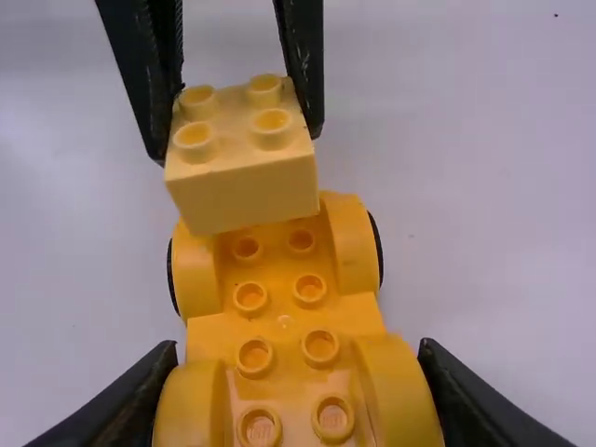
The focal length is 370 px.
[INFO] more remote of the surface at (258, 20) and the square yellow plastic block near (248, 190): the surface at (258, 20)
[INFO] the wheeled yellow plastic chassis near (282, 311) distance from lens: 3.7 inches
[INFO] the surface at (285, 115) depth estimate: 3.3 inches
[INFO] lens-to-surface at (20, 335) distance: 4.7 inches
[INFO] the surface at (252, 383) camera distance: 3.3 inches
